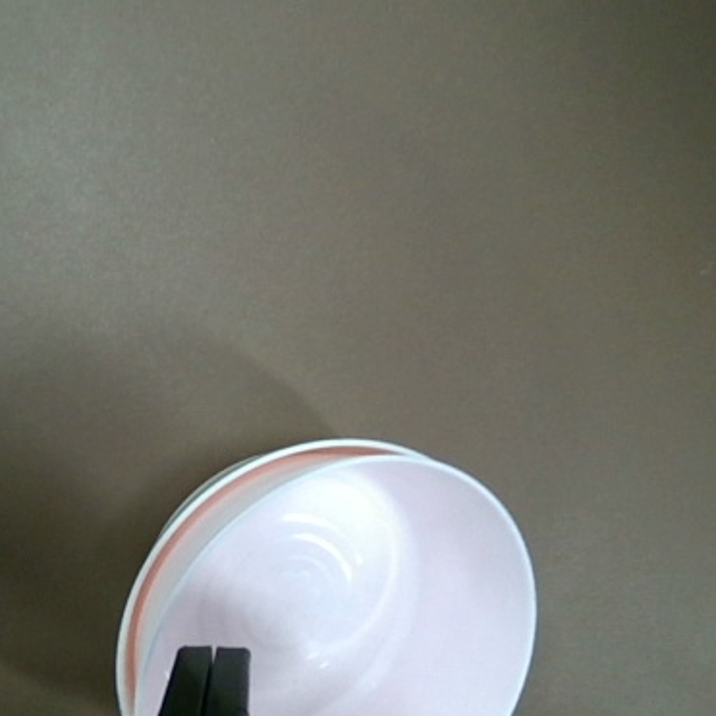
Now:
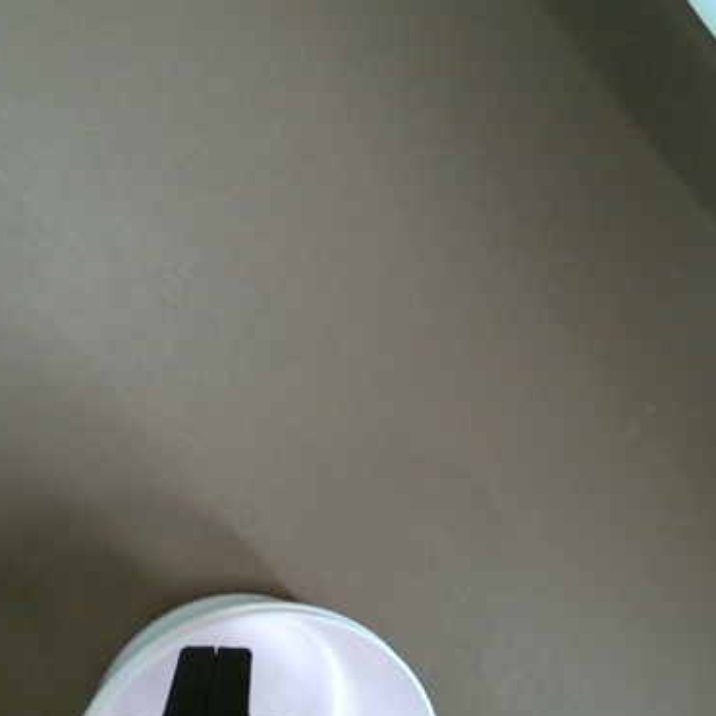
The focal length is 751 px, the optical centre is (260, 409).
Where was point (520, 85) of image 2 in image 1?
out of view
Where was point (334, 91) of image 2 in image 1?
out of view
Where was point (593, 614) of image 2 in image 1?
[676, 467]
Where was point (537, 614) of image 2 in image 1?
[617, 468]
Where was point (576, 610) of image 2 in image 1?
[658, 463]
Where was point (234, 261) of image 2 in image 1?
[274, 70]
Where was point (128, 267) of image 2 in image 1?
[155, 78]
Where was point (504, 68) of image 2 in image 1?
out of view
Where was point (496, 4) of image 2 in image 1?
out of view
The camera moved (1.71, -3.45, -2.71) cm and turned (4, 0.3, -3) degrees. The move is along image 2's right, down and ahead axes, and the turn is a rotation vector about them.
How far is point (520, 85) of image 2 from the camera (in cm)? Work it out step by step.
Same point in image 1: out of view, so can't triangulate
Depth by eye ~ 27.6 cm
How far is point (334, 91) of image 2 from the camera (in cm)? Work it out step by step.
Same point in image 1: out of view, so can't triangulate
Depth by eye ~ 26.0 cm
